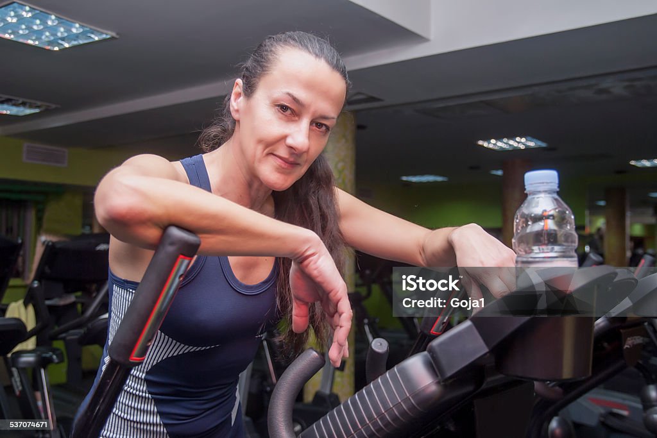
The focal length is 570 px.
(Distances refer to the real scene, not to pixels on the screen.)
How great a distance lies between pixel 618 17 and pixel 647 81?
1206 mm

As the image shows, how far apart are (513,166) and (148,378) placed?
5744mm

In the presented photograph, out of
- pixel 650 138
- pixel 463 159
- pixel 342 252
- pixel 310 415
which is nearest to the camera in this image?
pixel 342 252

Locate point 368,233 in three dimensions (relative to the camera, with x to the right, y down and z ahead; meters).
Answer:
(0.08, 0.03, 1.11)

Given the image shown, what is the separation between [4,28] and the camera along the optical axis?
3.13 metres

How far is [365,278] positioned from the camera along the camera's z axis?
5.07 metres

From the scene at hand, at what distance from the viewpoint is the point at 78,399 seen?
4.95 metres

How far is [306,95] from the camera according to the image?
814 millimetres

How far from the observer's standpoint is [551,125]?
191 inches

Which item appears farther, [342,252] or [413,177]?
[413,177]

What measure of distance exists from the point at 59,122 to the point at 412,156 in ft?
11.3

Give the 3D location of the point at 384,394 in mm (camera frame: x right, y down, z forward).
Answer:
(52, 162, 523)

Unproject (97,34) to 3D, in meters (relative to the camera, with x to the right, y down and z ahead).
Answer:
(-1.31, -1.05, 3.22)

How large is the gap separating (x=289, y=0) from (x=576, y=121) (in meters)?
3.08

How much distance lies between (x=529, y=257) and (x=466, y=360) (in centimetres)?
27

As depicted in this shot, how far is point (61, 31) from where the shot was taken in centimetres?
320

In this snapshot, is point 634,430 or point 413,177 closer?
point 413,177

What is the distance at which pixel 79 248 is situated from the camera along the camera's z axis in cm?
320

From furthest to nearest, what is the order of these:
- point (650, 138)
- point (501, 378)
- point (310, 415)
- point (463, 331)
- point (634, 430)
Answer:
point (650, 138)
point (310, 415)
point (634, 430)
point (501, 378)
point (463, 331)

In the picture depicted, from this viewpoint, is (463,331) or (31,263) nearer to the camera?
(463,331)

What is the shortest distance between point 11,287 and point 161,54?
361 cm

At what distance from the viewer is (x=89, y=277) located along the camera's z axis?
3297 mm

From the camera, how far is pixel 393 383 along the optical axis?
519 mm
